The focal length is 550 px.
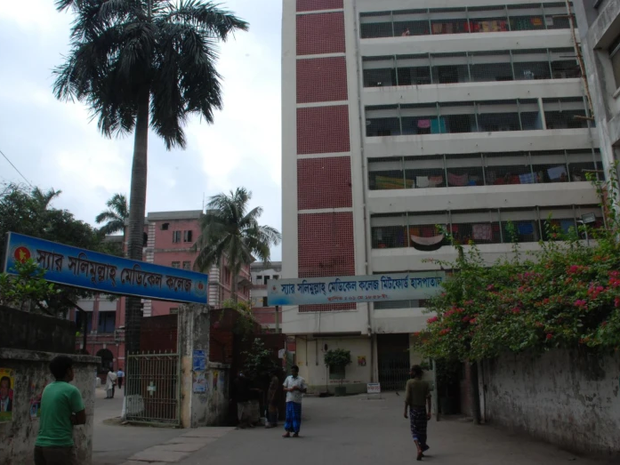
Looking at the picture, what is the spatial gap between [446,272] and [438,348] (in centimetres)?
540

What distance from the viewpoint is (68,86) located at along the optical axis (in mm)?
17905

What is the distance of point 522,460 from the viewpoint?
850 centimetres

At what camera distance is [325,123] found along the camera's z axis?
3199cm

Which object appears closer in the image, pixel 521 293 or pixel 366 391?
pixel 521 293

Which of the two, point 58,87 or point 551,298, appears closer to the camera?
point 551,298

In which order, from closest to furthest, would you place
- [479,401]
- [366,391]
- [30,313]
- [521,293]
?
[30,313], [521,293], [479,401], [366,391]

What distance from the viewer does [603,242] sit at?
8239 mm

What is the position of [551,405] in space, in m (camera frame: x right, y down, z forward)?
(4.22, 3.04, 9.66)

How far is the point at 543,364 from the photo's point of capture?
10011 millimetres

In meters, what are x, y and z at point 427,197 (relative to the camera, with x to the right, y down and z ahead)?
(6.42, -1.90, 30.12)

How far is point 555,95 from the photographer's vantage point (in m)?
31.2

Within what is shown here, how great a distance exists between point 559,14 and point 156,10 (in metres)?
25.0

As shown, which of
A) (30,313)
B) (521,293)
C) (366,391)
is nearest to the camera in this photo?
(30,313)

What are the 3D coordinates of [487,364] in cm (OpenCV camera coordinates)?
(423, 315, 1318)

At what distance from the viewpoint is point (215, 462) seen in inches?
354

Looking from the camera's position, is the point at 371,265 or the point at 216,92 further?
the point at 371,265

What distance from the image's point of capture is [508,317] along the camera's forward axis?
9.67m

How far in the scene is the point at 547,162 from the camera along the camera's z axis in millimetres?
30514

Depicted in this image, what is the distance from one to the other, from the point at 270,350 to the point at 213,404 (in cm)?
218

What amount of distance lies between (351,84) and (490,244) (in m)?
12.1

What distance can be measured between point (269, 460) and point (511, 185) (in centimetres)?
2469

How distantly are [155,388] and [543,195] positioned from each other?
2378 cm
